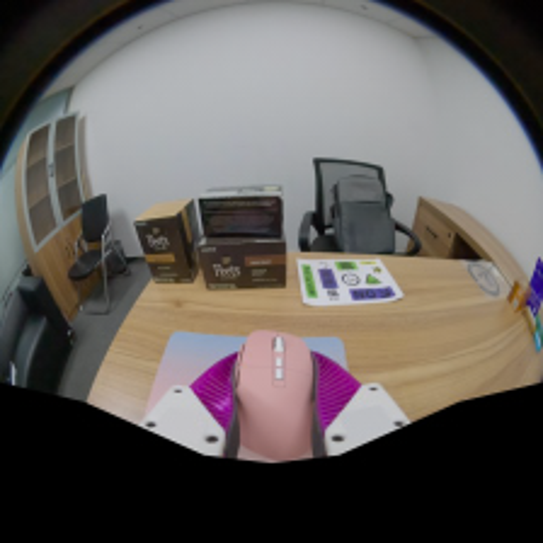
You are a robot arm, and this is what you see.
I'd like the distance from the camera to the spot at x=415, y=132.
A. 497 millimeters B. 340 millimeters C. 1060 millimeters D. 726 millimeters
C
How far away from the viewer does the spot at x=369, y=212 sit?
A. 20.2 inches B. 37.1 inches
B
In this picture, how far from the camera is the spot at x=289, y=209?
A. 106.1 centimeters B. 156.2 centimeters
B
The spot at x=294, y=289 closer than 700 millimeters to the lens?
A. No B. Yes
B
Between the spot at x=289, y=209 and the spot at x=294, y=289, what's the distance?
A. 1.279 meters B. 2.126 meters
A
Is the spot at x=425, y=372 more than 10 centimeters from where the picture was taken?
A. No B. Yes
B
